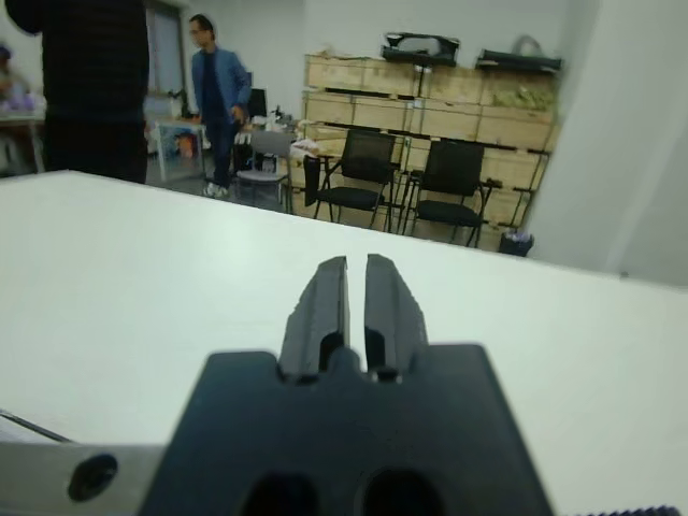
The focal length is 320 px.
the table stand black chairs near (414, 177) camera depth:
2.26 m
